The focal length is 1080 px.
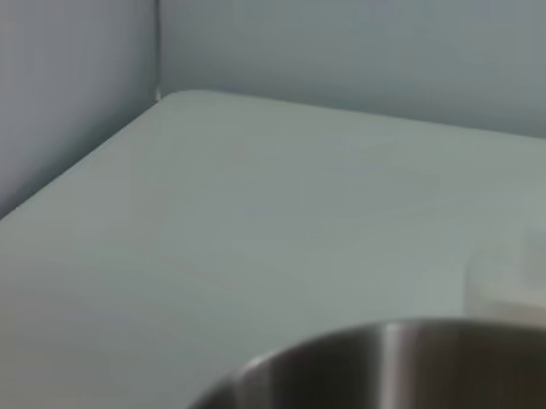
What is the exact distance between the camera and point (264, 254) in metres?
0.627

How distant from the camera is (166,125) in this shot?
2.630ft

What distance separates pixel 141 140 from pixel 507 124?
10.88 inches

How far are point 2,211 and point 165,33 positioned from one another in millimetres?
272

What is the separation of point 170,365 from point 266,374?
157 mm

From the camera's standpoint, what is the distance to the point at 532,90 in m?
0.814

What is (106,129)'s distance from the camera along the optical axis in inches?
32.33

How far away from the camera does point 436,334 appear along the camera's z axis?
39.6 cm

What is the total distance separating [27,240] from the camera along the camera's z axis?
24.88 inches

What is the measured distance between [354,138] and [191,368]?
317 millimetres

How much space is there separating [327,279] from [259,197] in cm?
11.1

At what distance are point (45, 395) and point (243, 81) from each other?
446 mm

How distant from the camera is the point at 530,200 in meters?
0.706

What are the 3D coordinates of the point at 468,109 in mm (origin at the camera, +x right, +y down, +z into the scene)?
(148, -72, 836)

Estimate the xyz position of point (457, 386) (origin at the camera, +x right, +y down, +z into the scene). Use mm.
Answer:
(67, 66, 397)

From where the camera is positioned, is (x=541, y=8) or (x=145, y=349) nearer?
(x=145, y=349)

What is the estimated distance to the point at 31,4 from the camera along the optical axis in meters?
0.672

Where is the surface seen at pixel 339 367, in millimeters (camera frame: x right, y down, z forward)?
(24, 58, 388)

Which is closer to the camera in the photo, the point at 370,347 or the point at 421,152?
the point at 370,347

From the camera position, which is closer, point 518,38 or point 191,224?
point 191,224

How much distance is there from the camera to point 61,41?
724 millimetres

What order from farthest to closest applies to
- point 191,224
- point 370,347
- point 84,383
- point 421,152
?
point 421,152, point 191,224, point 84,383, point 370,347

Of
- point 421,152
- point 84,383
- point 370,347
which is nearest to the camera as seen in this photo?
point 370,347
